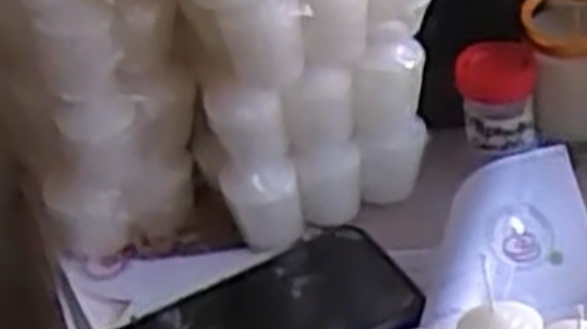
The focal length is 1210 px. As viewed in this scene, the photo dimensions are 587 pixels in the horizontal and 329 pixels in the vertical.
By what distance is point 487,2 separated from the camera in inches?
26.84

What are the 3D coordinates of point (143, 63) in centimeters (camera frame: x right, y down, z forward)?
(-7.6, -5.2, 62.7)

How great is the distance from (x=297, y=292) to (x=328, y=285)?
0.075ft

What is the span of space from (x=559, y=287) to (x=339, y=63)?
0.522 feet

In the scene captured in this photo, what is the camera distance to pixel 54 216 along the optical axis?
2.173 feet

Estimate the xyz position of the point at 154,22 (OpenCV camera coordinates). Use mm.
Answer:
(-70, -72, 619)

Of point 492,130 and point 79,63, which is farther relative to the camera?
point 492,130

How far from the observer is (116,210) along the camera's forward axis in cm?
66.2

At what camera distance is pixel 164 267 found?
66.8cm

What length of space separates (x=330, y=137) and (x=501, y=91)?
0.101m

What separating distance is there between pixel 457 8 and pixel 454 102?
0.175 ft

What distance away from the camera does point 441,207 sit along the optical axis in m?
0.663

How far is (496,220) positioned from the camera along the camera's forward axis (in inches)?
23.69

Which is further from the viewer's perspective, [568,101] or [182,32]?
[568,101]

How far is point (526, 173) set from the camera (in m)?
0.618

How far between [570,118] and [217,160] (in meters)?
0.211

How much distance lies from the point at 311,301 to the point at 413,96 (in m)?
0.143

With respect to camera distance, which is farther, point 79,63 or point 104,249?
point 104,249

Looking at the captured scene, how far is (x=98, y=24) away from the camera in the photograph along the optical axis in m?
0.596

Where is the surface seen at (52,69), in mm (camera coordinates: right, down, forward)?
(-117, -47, 606)

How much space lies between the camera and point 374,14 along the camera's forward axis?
604 millimetres
